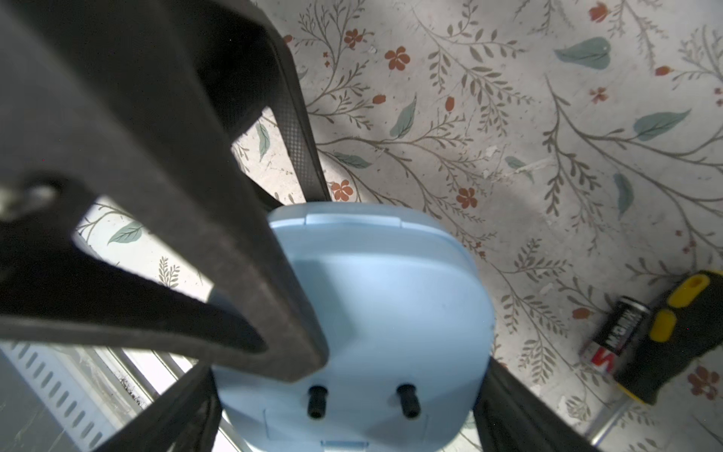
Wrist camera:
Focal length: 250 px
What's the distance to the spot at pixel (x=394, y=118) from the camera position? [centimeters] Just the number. 18.3
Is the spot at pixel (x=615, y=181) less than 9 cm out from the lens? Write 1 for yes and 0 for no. 0
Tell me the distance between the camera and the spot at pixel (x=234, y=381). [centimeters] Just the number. 7.8
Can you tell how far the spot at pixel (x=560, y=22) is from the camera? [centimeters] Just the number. 16.8
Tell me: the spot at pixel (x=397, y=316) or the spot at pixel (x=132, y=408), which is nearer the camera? spot at pixel (x=397, y=316)
